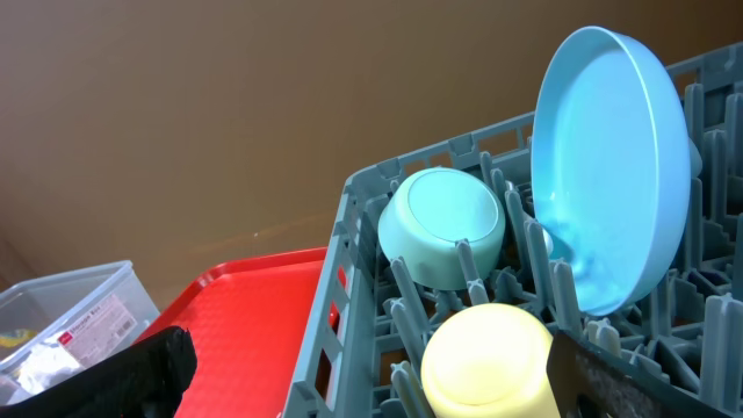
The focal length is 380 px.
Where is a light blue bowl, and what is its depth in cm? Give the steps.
Location: (445, 209)
Edge pixels: (394, 193), (495, 264)
Apparent span = sqrt((495 - 394)**2 + (264 - 193)**2) = 123 px
Actual span ~ 10.5 cm
Distance = focal length * actual span / apparent span = 380 * 10.5 / 123 = 32.4 cm
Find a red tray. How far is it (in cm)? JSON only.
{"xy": [244, 305], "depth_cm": 49.8}
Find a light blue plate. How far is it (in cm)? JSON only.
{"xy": [610, 143], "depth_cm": 25.9}
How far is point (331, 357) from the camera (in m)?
0.261
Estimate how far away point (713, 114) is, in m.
0.417
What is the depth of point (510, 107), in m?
0.550
